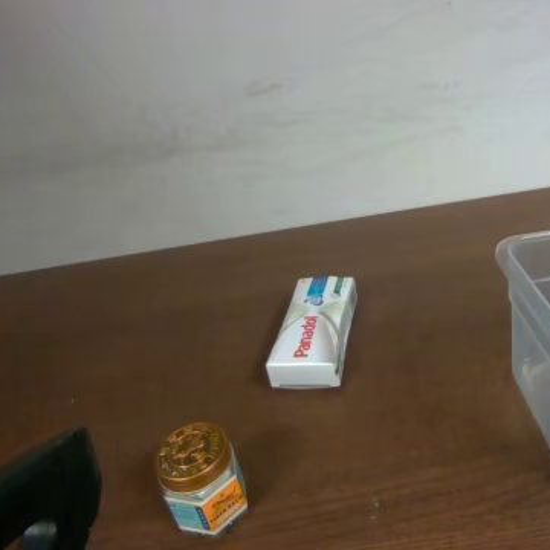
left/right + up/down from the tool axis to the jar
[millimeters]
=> 71 mm to the left, 127 mm down
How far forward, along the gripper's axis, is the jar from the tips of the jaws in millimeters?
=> Approximately 108 mm
